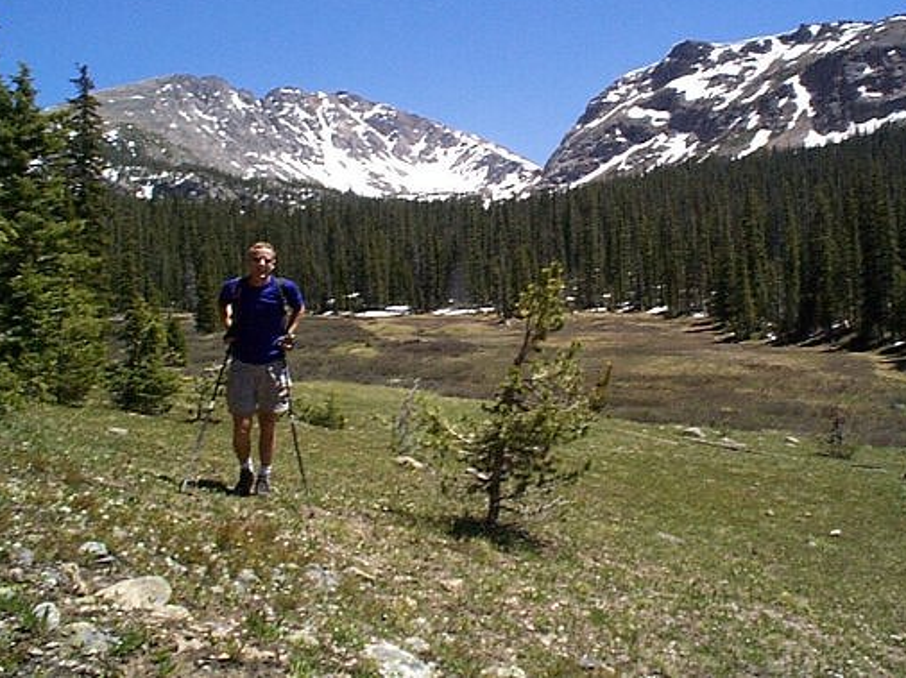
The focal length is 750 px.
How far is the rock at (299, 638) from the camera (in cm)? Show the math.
Opposite edges: (284, 637), (317, 637)
Real span ~ 31.0 cm
Span in pixels = 317 - 284 = 33 px
Depth = focal length * real span / span in pixels = 750 * 31.0 / 33 = 704.5 cm
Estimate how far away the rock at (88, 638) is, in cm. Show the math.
Opposite edges: (68, 627), (109, 650)
Real span ~ 37.4 cm
Span in pixels = sqrt((109 - 68)**2 + (650 - 627)**2) = 47 px
Depth = focal length * real span / span in pixels = 750 * 37.4 / 47 = 596.8 cm
